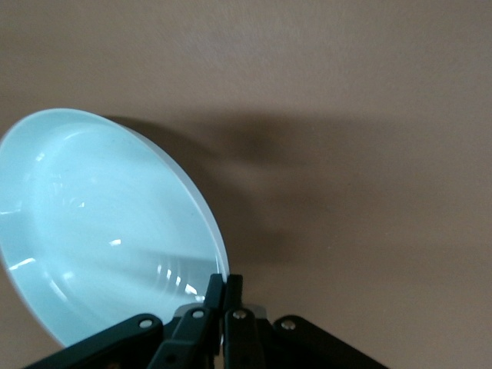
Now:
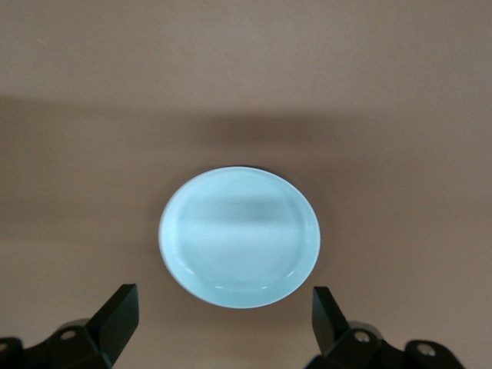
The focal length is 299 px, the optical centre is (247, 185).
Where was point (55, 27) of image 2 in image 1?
out of view
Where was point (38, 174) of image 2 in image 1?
out of view
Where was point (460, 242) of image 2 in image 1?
out of view
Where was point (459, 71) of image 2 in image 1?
out of view
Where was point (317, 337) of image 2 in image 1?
on the gripper
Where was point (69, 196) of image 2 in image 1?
out of view
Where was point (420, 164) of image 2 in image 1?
[449, 164]
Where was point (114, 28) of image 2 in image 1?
out of view
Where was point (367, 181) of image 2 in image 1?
[365, 185]
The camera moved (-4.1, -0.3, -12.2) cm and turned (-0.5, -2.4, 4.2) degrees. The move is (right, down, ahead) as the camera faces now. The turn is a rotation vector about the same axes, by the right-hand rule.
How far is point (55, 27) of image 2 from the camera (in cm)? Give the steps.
Match in image 1: out of view, so can't triangulate
Depth by eye ≈ 28.7 cm
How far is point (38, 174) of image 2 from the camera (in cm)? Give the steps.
Match in image 1: out of view, so can't triangulate
Depth by eye ≈ 33.6 cm
